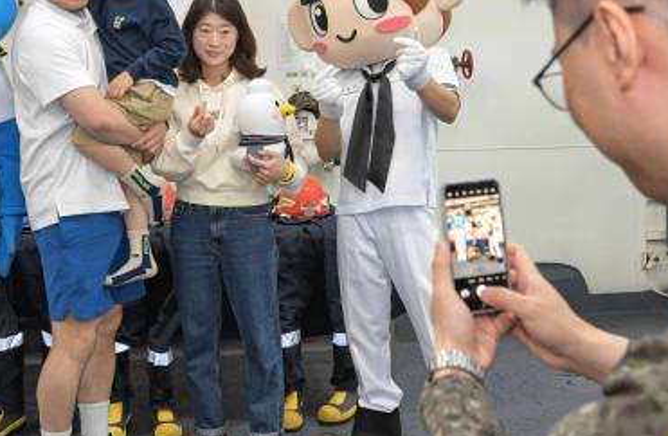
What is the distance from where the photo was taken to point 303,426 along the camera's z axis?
3764 mm

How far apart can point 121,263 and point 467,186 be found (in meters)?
1.66

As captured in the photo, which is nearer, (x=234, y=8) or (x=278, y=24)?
(x=234, y=8)

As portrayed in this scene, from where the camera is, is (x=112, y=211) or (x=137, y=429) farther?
(x=137, y=429)

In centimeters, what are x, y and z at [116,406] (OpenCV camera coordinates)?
(-82, 71, 363)

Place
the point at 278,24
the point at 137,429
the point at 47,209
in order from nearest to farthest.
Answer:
the point at 47,209
the point at 137,429
the point at 278,24

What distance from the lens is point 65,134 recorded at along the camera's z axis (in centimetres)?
284

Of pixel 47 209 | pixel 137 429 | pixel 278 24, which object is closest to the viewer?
pixel 47 209

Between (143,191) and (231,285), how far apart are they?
1.39 feet

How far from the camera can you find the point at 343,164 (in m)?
3.20

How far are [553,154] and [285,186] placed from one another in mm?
2648

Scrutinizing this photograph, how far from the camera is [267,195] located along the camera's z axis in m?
3.17

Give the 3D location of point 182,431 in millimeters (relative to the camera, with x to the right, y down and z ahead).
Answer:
(-576, 808, 3659)

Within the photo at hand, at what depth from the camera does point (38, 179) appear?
2.85 metres

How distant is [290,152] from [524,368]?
1761 mm

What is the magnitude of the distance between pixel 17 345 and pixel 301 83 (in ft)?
6.68

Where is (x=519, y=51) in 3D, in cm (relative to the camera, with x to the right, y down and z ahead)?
(101, -91, 522)

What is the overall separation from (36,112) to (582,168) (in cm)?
341

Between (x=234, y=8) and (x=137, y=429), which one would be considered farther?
(x=137, y=429)

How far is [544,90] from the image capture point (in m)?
1.24

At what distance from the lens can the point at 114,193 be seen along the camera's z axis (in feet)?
9.46

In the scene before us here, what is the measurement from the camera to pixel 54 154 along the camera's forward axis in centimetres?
283

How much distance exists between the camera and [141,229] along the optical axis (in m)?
3.00
